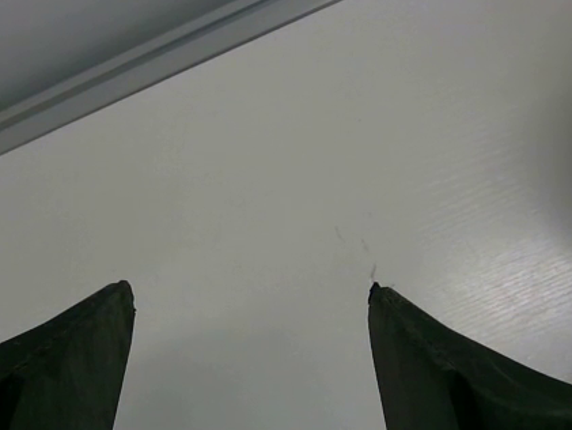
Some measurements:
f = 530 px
farther item, the surface at 499,404 vs the surface at 50,195: surface at 50,195
the surface at 378,407 depth (cm): 37
closer: the surface at 385,116 or the surface at 98,410: surface at 98,410
